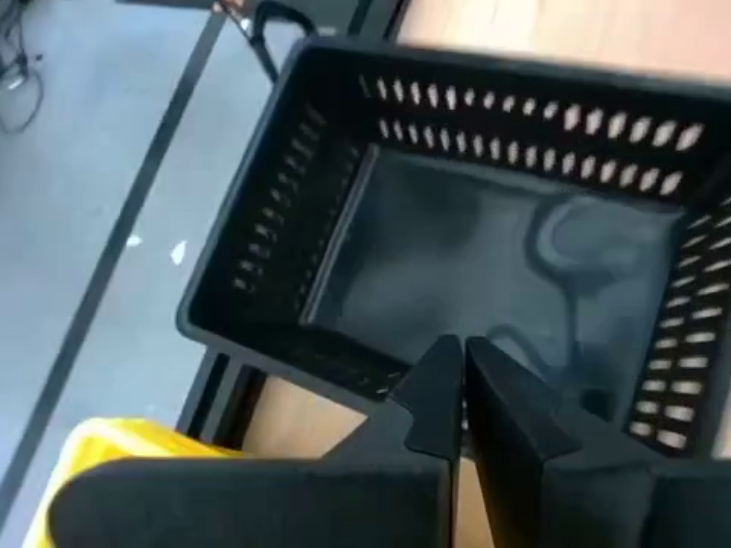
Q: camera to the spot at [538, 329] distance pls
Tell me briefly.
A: Estimated at 0.174 m.
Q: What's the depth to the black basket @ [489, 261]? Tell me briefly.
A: 0.187 m, roughly.
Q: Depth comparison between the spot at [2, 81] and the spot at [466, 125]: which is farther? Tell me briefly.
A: The spot at [2, 81] is the more distant one.
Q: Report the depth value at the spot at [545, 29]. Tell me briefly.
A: About 0.208 m.
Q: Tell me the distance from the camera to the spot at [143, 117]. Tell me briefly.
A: That's 1.558 m.
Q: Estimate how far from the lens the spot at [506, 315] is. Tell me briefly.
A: I'd estimate 0.179 m.
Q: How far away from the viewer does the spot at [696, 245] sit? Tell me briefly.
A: It's roughly 0.144 m from the lens.
